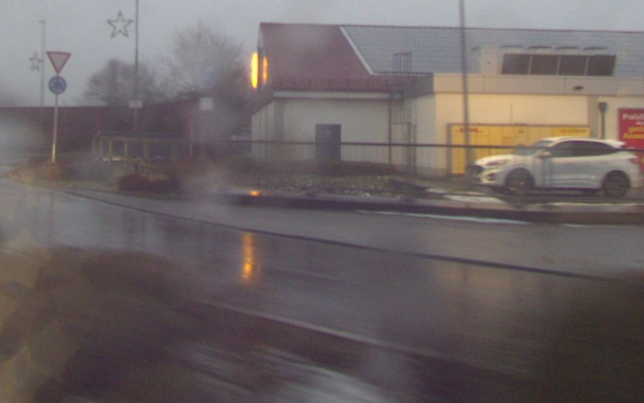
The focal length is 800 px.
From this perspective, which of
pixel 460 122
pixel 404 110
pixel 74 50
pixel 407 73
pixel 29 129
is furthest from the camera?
pixel 29 129

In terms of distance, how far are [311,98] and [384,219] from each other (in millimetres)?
23013

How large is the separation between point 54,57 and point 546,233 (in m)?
18.1

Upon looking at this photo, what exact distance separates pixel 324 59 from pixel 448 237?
102ft

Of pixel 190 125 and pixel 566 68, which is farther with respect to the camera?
pixel 190 125

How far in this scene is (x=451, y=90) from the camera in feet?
104

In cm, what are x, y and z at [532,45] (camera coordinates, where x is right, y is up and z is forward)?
(863, 627, 3315)

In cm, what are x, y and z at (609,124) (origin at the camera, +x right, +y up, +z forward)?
(1142, 302, 3266)

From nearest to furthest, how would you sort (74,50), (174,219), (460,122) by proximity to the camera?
(174,219) → (74,50) → (460,122)

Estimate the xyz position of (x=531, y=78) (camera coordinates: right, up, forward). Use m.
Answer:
(8.22, 4.72, 31.93)

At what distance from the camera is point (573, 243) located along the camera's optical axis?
36.6 feet

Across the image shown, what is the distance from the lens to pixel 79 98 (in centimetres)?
2553

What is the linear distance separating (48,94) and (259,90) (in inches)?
905

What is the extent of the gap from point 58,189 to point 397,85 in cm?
1890

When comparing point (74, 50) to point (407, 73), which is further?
point (407, 73)

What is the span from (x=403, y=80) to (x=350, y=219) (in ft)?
71.3

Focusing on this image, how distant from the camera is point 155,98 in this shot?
34.3m

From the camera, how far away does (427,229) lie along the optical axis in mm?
12500

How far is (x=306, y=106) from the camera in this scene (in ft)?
120

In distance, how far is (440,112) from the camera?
31.7m

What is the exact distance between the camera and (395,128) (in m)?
37.3

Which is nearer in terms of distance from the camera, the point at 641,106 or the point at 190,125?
the point at 641,106

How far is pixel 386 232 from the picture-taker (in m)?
12.3
